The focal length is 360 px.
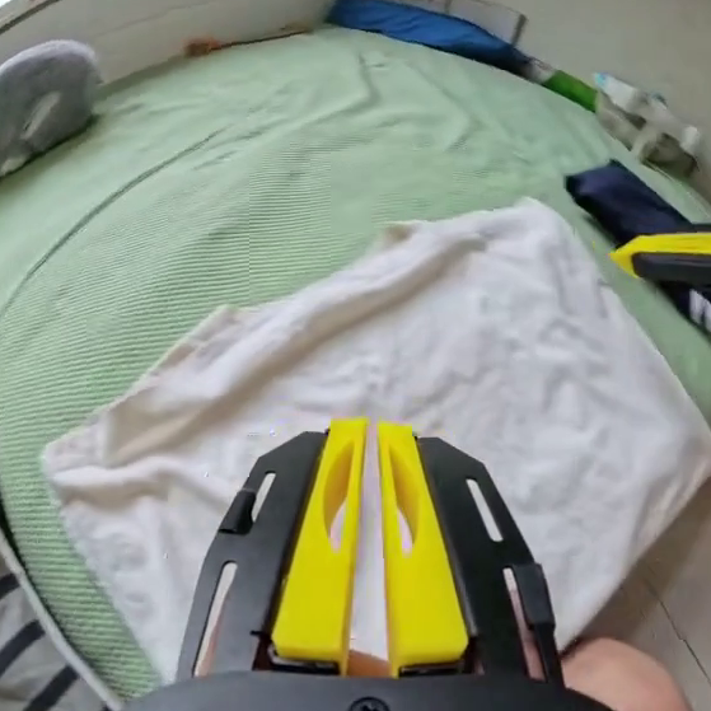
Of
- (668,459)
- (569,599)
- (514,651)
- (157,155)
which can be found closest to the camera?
(514,651)

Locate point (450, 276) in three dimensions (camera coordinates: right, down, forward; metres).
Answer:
(0.088, -0.077, 0.332)

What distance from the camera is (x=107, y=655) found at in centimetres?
16.6

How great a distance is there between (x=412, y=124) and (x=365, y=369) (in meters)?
0.45

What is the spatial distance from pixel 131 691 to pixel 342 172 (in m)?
0.56

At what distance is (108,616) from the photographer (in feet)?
0.59

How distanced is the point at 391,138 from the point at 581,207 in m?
0.28

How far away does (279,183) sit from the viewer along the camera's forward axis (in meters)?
0.41

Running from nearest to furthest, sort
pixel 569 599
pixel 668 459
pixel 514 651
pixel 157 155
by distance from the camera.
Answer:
pixel 514 651
pixel 569 599
pixel 668 459
pixel 157 155

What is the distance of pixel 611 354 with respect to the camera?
0.977 ft

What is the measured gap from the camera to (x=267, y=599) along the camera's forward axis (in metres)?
0.06

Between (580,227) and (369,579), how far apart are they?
0.47 metres

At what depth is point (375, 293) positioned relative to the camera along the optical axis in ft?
1.05

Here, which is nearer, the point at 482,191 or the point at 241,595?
the point at 241,595

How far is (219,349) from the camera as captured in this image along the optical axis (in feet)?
0.96

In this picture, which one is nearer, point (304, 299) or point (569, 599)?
point (569, 599)

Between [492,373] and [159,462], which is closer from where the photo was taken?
[159,462]

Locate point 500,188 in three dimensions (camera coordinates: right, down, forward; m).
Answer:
(0.177, -0.220, 0.418)

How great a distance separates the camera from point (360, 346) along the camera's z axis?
29.5 centimetres

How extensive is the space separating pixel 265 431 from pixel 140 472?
3.92 inches

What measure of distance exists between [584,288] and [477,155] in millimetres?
259

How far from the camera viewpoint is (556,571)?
204mm

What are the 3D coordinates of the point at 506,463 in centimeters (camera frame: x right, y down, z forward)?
(11.6, 7.8, 24.7)
